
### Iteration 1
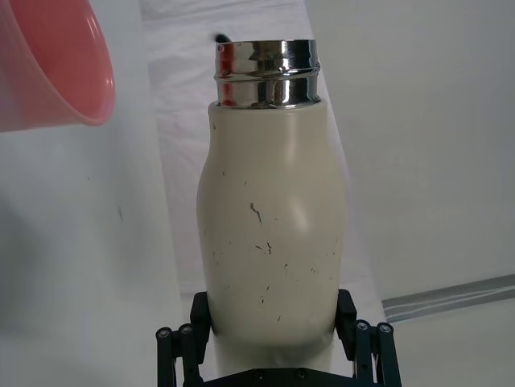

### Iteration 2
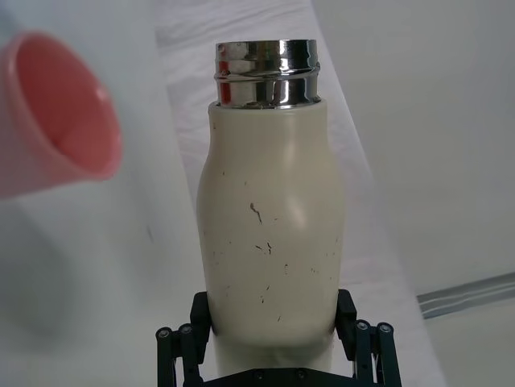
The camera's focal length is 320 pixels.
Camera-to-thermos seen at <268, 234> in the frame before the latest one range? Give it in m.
Its depth is about 0.131 metres.


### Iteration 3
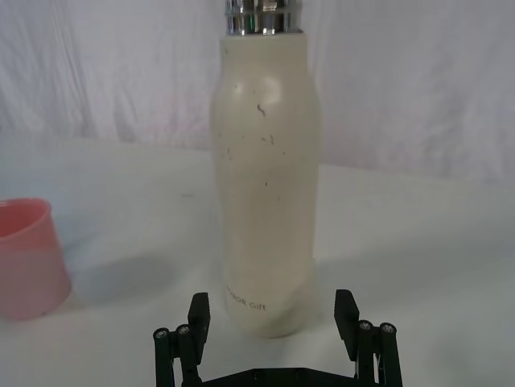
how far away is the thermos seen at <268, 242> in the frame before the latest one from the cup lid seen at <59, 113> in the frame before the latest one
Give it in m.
I'd say 0.136 metres.

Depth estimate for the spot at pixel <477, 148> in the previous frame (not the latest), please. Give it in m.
Estimated at 0.713 metres.


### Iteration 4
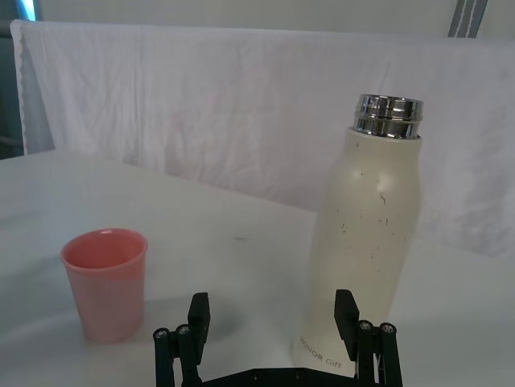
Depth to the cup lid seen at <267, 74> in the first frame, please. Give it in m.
I'd say 0.114 metres.

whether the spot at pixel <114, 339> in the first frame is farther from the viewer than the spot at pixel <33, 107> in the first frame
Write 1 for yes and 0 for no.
1

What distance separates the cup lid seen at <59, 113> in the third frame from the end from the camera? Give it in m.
It's roughly 0.170 metres from the lens.

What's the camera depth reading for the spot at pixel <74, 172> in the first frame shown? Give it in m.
Looks like 0.255 metres.

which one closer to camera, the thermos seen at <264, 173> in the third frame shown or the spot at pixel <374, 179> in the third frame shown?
That's the thermos seen at <264, 173> in the third frame shown.

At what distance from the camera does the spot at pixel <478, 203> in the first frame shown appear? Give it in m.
It's 0.746 metres away.

